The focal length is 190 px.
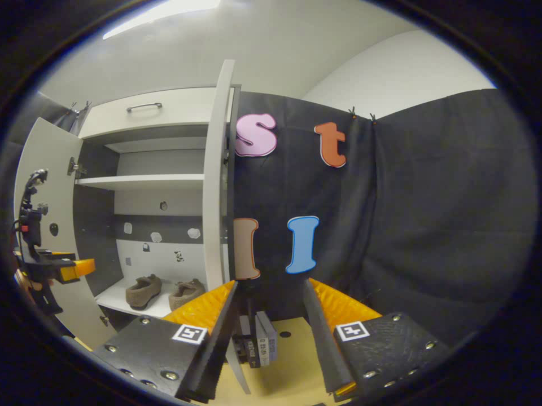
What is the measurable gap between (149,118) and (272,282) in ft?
2.704

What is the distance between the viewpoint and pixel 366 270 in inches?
31.29

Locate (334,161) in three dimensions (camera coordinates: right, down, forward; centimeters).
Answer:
(29.6, -22.0, 79.1)

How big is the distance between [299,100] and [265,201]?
2.080 feet

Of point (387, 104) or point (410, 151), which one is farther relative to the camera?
point (387, 104)

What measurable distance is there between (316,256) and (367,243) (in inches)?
11.77

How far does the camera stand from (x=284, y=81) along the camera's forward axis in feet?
5.487

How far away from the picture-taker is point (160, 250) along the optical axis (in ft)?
1.960

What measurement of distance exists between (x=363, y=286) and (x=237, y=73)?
7.728 ft

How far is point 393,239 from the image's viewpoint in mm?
694

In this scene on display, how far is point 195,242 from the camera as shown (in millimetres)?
636

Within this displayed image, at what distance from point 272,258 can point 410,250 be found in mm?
621

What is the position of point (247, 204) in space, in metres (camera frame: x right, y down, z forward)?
(-0.094, 0.009, 0.708)

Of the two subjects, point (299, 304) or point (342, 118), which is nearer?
point (299, 304)

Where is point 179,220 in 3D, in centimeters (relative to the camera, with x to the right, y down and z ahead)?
(-34.9, 7.5, 62.6)

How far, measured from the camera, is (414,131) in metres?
0.615

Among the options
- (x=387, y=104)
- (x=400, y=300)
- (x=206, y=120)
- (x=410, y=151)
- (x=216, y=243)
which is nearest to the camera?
(x=216, y=243)

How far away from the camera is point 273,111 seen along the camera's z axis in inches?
29.55

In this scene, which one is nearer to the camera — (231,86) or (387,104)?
(231,86)

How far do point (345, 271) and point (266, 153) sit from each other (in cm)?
75.2

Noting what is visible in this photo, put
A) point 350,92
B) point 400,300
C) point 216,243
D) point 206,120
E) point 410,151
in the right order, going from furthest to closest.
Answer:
point 350,92 > point 410,151 > point 400,300 > point 206,120 > point 216,243

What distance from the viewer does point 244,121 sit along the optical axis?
70.0cm

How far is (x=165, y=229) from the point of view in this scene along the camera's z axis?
23.99 inches
